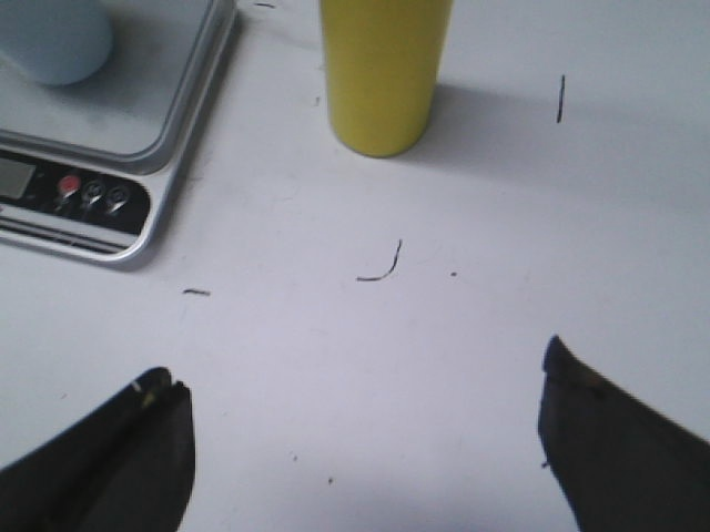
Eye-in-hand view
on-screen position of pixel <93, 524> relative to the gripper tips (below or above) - below
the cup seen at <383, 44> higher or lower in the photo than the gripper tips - higher
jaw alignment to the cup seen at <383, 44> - right 0.4 in; up 2.8 in
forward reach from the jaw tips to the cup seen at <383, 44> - 6.8 in
